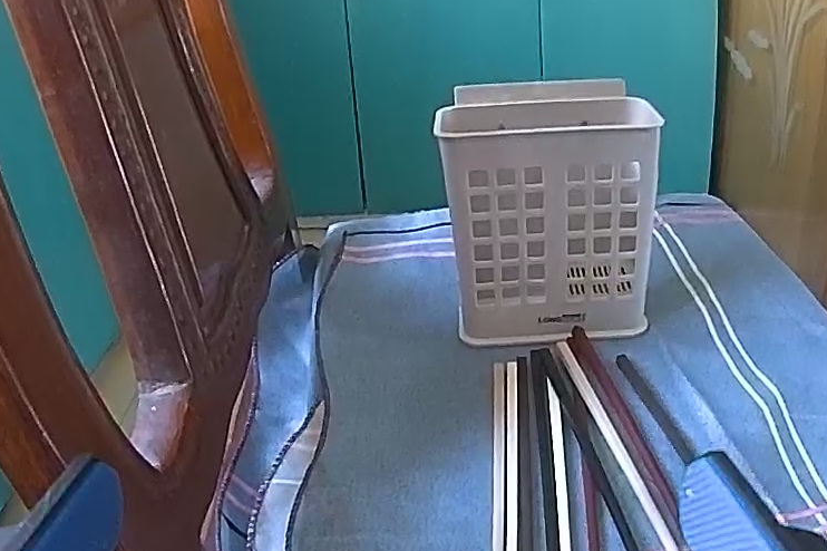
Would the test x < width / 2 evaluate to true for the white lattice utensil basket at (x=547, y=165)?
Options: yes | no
no
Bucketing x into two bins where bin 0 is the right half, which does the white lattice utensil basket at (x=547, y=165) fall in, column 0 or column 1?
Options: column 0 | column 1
column 0
